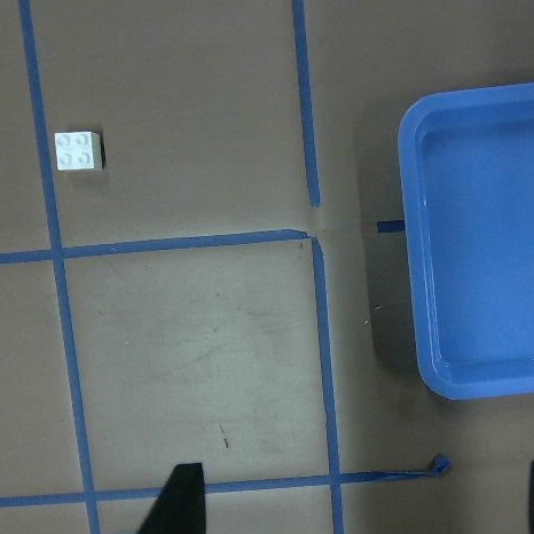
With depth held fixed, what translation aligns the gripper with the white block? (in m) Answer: left 0.238 meters / up 0.136 meters
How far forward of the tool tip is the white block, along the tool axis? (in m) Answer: 0.327 meters
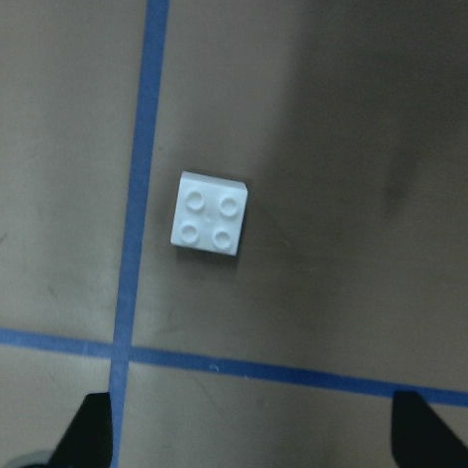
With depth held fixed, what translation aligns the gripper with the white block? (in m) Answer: left 0.017 meters / up 0.065 meters
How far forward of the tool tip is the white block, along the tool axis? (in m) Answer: 0.058 meters
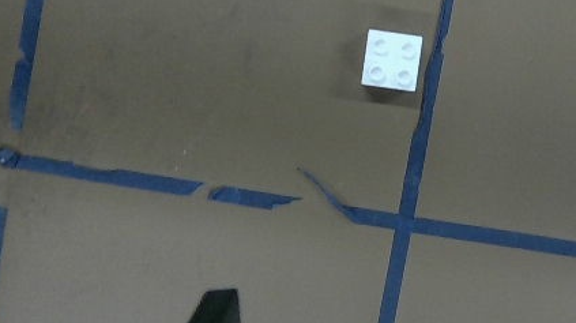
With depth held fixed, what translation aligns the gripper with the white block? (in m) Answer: left 0.006 meters / up 0.046 meters
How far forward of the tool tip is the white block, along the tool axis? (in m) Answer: 0.209 meters
